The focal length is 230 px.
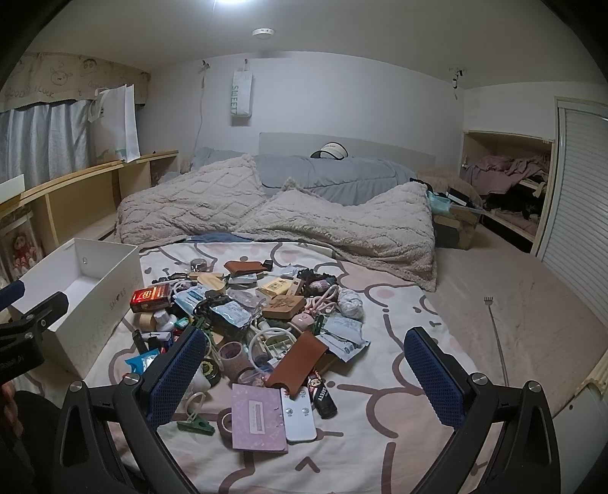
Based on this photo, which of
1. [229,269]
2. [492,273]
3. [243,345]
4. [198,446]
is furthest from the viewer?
[492,273]

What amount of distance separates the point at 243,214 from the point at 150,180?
67.4 cm

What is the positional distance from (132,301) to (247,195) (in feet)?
2.25

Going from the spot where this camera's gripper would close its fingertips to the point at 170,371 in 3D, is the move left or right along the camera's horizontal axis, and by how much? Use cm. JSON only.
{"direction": "left", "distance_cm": 5.3}

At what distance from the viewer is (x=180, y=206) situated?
786 millimetres

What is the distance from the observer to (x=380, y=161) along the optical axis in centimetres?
111.3

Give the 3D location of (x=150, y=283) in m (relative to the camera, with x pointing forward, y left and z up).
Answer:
(0.508, 0.401, -0.055)

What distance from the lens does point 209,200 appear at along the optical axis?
857 millimetres

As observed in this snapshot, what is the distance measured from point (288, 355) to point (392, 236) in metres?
0.48

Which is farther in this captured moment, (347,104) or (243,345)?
(347,104)

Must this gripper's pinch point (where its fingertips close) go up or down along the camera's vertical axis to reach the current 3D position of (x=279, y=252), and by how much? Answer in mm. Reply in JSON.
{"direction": "up", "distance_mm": 66}

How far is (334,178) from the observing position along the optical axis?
1.06 metres

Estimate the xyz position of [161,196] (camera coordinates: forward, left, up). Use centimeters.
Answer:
(77.8, 57.1, 26.0)

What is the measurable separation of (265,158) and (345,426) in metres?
1.14

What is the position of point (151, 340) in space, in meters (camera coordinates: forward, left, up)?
(0.342, 0.281, -0.142)

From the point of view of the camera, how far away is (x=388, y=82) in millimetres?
1084

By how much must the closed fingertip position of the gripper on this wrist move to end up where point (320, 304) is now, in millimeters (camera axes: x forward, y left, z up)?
(332, -27, -46)

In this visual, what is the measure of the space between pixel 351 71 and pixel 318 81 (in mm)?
220

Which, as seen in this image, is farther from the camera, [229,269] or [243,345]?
[229,269]

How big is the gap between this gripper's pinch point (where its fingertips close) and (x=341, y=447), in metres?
0.22

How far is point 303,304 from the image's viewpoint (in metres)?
0.46

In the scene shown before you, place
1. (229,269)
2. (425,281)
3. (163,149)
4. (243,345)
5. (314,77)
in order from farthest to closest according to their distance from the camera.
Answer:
(163,149) > (314,77) > (425,281) > (229,269) > (243,345)

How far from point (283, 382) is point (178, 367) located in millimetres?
248

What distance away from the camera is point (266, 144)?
128.6cm

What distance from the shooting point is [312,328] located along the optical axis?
0.40 meters

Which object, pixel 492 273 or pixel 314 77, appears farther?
pixel 314 77

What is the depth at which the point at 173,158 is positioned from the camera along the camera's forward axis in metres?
1.28
